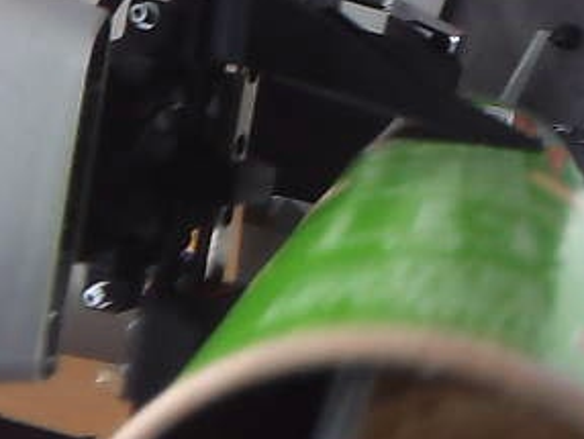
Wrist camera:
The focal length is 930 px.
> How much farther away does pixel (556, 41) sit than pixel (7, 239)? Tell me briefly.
Pixel (556, 41) is farther by 215.0 cm.
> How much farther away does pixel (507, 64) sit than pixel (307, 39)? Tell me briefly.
Pixel (507, 64) is farther by 243.4 cm.
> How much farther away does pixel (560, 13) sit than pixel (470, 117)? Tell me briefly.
Pixel (560, 13) is farther by 214.0 cm.
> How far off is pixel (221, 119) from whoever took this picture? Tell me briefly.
Approximately 24.4 cm.
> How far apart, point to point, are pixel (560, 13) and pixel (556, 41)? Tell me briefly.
Around 9.4 cm, point to point.
